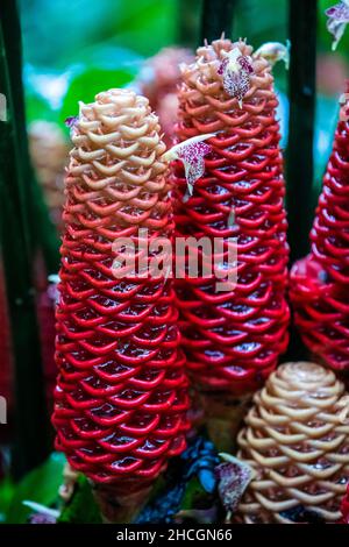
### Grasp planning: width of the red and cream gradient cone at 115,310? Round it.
The red and cream gradient cone at 115,310 has a width of 6 centimeters.

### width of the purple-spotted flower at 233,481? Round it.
The purple-spotted flower at 233,481 measures 2 centimeters across.

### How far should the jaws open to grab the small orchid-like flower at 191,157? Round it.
A grasp on the small orchid-like flower at 191,157 requires a jaw opening of about 2 centimeters.

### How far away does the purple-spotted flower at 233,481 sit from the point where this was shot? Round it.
The z-distance from the camera to the purple-spotted flower at 233,481 is 69 centimeters.

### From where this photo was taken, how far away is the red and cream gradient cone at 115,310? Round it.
From where the picture was taken, the red and cream gradient cone at 115,310 is about 64 centimeters away.

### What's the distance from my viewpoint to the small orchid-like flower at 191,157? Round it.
In camera coordinates, the small orchid-like flower at 191,157 has a depth of 65 centimeters.

